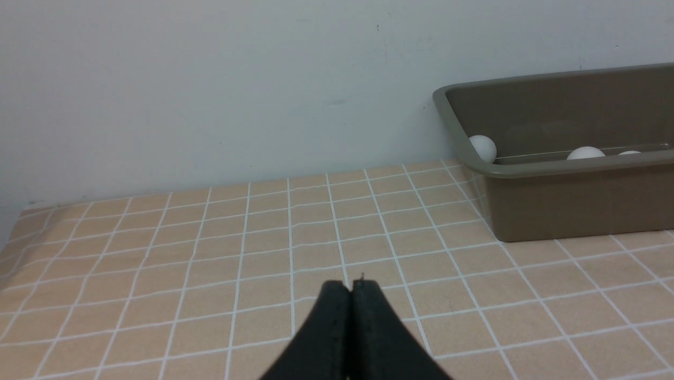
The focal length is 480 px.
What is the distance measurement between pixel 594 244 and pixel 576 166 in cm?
9.5

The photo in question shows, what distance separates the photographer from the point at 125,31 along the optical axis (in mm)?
500

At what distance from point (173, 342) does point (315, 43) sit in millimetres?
330

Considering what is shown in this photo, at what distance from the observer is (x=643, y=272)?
0.38 m

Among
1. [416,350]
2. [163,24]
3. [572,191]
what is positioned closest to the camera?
[416,350]

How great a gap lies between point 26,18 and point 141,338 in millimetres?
347

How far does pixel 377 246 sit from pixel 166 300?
18.7 cm

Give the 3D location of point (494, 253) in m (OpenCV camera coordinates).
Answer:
(0.135, 0.054, 0.414)

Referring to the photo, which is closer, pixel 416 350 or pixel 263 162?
pixel 416 350

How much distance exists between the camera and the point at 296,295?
391 millimetres

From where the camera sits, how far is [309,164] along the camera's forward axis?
59.3 centimetres

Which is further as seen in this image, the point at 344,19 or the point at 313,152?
the point at 313,152

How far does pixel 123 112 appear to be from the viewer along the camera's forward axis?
21.33 inches

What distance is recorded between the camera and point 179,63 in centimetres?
52.1

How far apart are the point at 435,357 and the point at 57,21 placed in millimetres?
475

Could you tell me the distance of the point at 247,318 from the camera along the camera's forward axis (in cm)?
37.3

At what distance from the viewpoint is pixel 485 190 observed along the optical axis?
0.40 meters

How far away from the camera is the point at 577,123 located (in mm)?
558

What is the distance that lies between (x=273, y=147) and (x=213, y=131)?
72mm

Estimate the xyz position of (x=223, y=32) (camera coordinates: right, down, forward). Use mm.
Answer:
(-118, -163, 508)

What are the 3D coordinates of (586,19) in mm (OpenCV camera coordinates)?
(272, -186, 530)

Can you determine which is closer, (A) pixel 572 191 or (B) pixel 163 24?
(A) pixel 572 191

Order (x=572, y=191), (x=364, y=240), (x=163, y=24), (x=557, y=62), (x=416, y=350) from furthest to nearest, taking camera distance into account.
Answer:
(x=557, y=62) → (x=163, y=24) → (x=364, y=240) → (x=572, y=191) → (x=416, y=350)
